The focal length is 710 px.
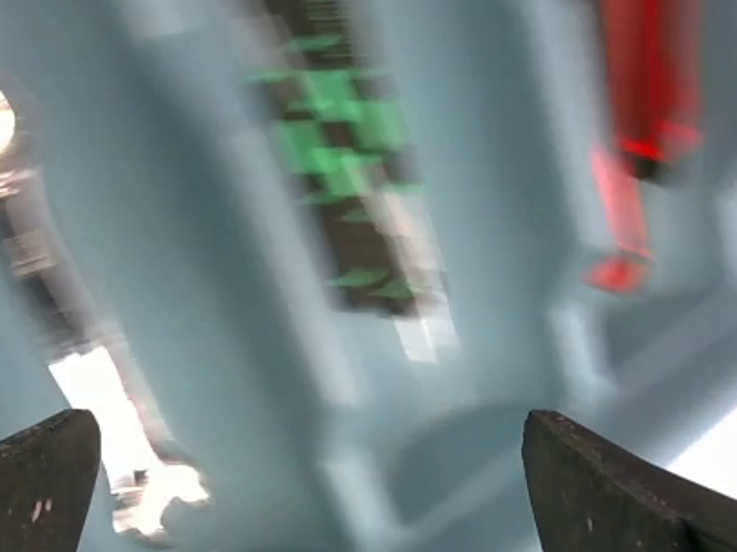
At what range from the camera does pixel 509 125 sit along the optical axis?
0.271 meters

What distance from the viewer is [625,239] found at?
37.5 cm

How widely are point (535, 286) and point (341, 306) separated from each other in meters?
0.081

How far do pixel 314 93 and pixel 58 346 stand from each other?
0.134m

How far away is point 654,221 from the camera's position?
37.4 centimetres

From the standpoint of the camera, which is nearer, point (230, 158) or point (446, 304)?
point (230, 158)

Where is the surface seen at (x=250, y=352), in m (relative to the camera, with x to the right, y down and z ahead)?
(-0.045, 0.029, 0.268)

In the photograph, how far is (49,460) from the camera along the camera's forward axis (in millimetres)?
120

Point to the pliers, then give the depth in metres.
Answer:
(641, 47), 0.324 metres

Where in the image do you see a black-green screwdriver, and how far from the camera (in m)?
(341, 172), 0.289 m

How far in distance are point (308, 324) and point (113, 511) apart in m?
0.102

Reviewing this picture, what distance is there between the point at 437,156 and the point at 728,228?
0.167 meters

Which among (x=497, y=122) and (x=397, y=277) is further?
(x=397, y=277)

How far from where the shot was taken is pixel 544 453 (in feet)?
0.444

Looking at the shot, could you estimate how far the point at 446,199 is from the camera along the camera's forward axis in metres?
0.304

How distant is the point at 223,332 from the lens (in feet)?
0.867

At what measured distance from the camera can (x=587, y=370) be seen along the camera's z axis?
0.321 meters

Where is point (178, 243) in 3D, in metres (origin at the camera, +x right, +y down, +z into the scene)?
(-0.068, -0.012, 0.253)

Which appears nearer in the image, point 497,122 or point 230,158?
point 230,158

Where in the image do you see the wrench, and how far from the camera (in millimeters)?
(24, 247), 235 millimeters
